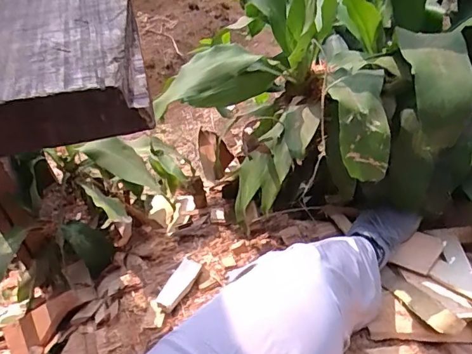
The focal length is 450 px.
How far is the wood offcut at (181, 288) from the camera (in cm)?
90.1
